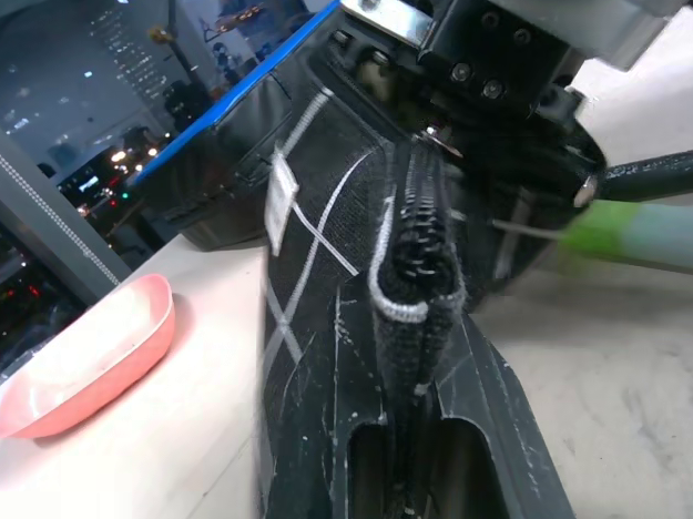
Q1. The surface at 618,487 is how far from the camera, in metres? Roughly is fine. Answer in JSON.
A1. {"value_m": 0.12}

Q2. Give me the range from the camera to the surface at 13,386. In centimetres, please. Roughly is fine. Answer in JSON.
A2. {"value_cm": 34}

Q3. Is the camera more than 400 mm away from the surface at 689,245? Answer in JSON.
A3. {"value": false}

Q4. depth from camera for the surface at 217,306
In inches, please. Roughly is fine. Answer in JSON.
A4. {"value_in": 14}

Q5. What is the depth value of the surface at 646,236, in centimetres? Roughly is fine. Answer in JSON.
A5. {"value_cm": 17}

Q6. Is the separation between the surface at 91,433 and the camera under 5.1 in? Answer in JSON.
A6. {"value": false}

